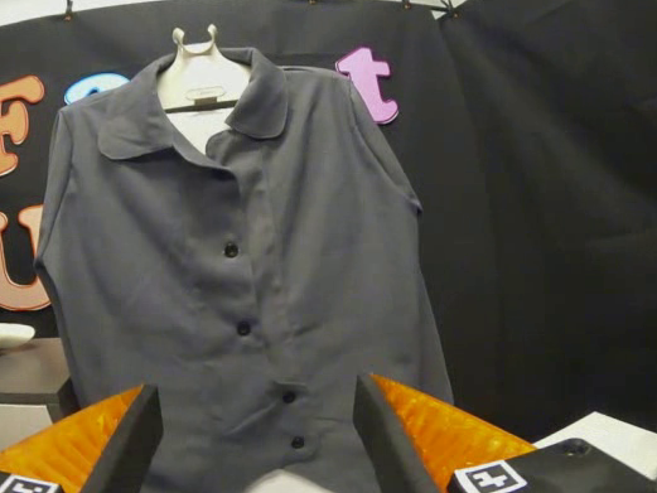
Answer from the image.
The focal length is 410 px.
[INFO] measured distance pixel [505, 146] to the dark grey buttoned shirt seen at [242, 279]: 105.5 cm
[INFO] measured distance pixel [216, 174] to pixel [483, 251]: 99.1 cm
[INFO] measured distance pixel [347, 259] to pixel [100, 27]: 116.2 cm
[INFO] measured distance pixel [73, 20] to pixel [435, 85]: 120.2 cm
